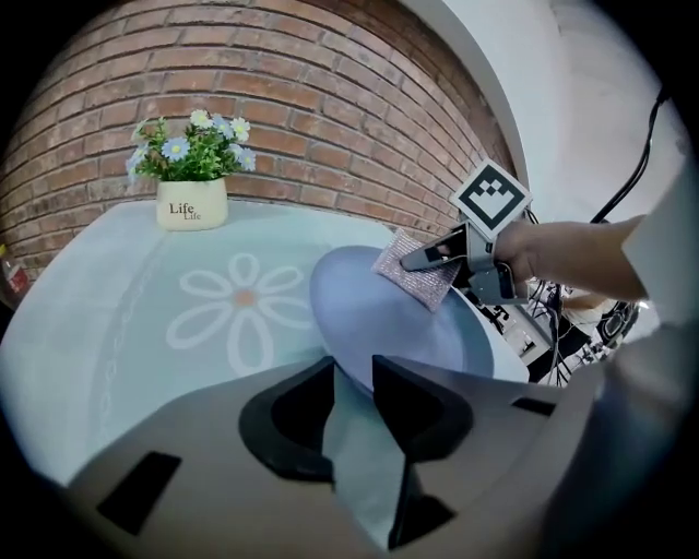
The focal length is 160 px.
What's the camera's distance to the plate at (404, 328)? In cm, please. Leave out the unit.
17.4
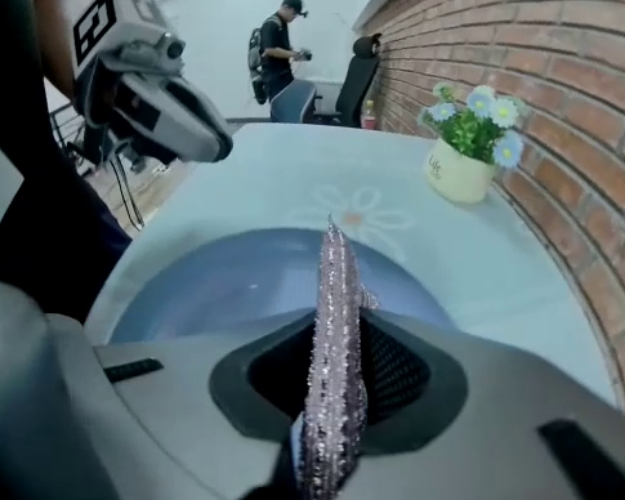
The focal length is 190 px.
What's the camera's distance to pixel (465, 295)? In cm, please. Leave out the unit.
16.2
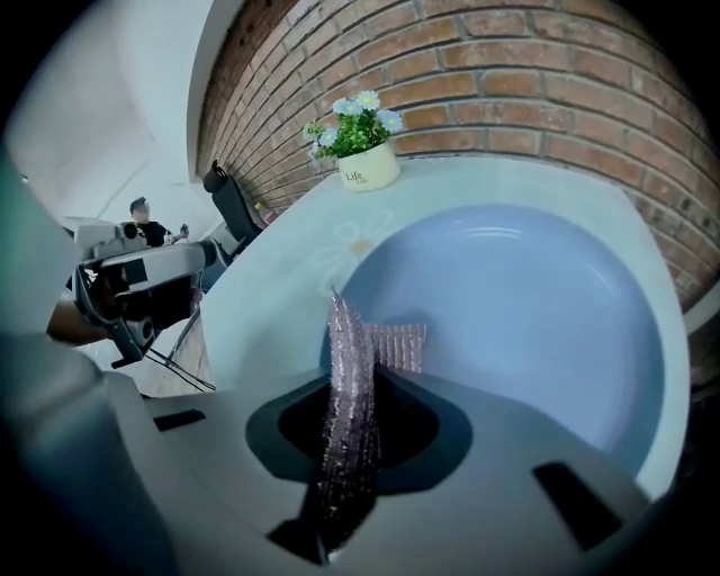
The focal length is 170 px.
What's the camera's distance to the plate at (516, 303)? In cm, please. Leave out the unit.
10.2
